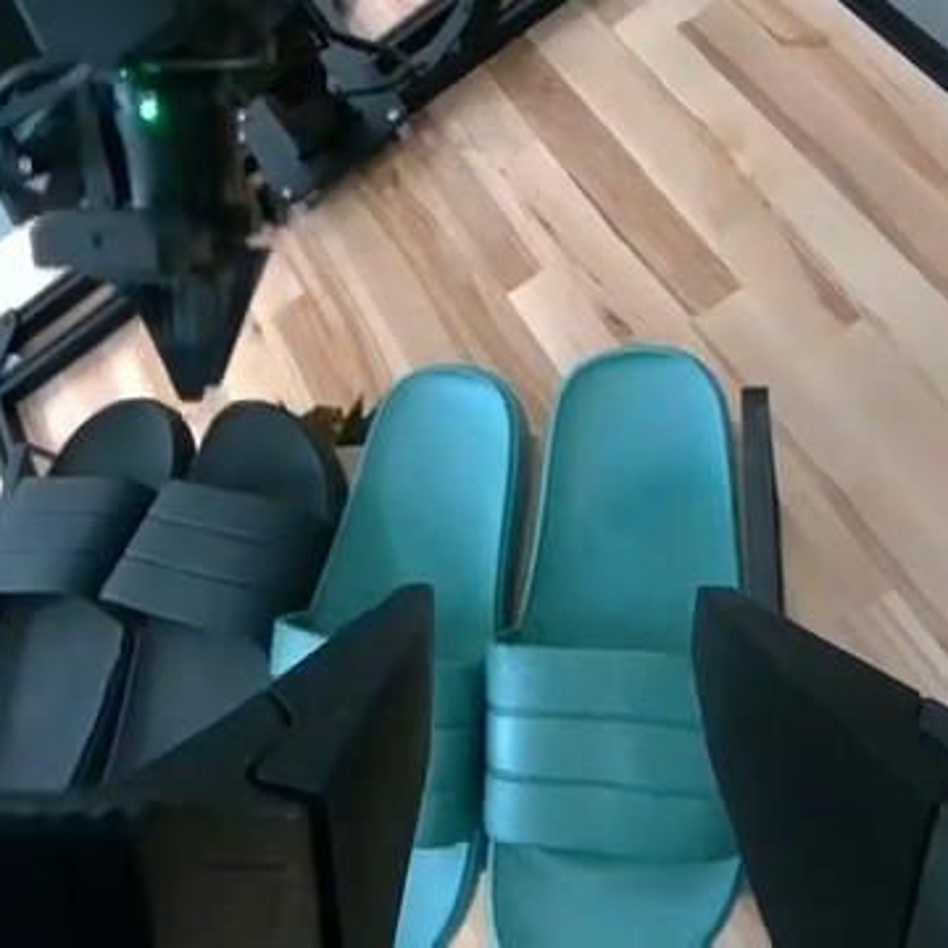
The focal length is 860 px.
Operator: The black slide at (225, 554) lands on which side, right or left, if the image is flipped side-to-side?
Robot: Right.
Operator: Which way should the black slide be pushed to move it toward the middle of the photo, left or right?
Robot: Right.
